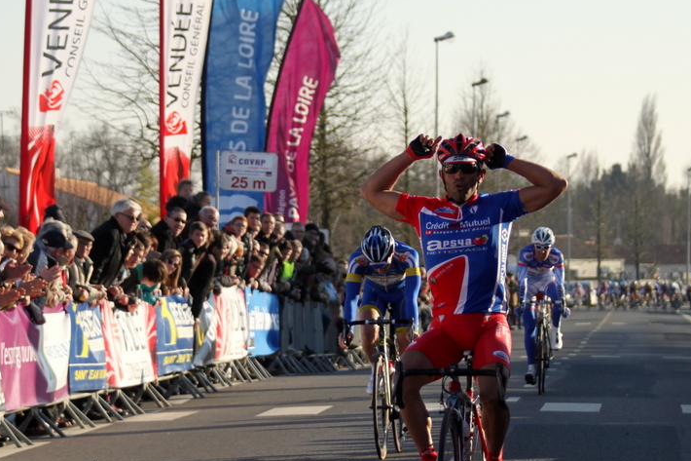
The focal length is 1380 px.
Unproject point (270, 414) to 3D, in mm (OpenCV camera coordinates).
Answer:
(-840, 2046, 15258)

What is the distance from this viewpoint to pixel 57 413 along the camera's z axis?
45.7 feet

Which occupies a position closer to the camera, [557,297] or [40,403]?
[40,403]

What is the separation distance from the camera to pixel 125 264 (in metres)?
16.1

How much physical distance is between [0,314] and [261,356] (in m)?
11.1

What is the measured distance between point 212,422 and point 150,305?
107 inches

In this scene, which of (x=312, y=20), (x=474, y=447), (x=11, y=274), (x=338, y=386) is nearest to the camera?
(x=474, y=447)

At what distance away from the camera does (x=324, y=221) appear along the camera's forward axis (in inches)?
1780

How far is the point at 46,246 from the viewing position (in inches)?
545

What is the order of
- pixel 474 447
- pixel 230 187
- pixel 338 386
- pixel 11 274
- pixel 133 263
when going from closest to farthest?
pixel 474 447, pixel 11 274, pixel 133 263, pixel 338 386, pixel 230 187

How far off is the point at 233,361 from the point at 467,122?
43516 millimetres

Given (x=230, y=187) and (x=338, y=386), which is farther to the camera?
(x=230, y=187)

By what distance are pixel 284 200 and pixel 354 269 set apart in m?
17.1

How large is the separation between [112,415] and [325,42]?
51.3ft

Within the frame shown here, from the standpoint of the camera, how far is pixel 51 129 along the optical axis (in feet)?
54.4

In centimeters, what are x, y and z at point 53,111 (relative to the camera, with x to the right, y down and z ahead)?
(-350, -142, 1657)

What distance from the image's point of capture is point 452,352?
23.5 ft

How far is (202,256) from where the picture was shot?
1920 cm

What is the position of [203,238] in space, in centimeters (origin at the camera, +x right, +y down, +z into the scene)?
(-194, 11, 1889)

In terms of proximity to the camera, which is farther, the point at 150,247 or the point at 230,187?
the point at 230,187

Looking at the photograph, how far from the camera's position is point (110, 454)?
11.7m

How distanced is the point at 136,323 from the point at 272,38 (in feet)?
32.3

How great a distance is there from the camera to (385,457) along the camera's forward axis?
11.2 metres
